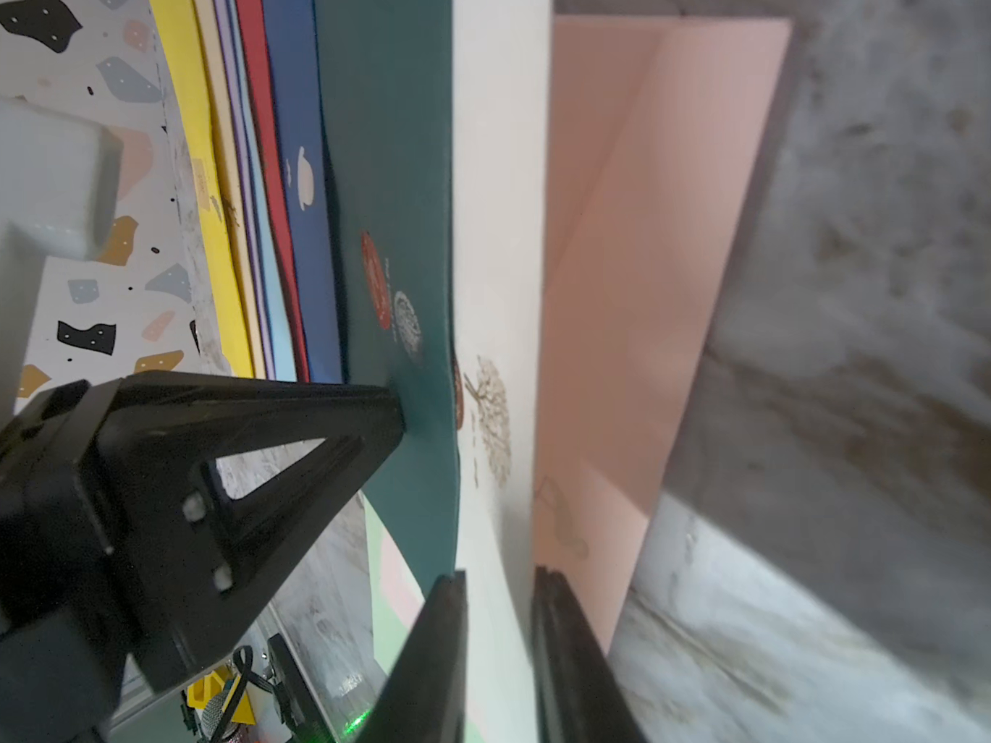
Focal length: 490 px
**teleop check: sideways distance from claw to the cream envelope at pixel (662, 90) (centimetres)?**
Right: 2.7 cm.

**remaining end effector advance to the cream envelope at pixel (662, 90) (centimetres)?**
Roughly 2.8 cm.

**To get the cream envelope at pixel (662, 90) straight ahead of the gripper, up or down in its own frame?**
Up.

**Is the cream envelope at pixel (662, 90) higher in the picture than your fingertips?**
Yes.

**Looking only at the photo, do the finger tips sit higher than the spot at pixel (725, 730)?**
Yes.

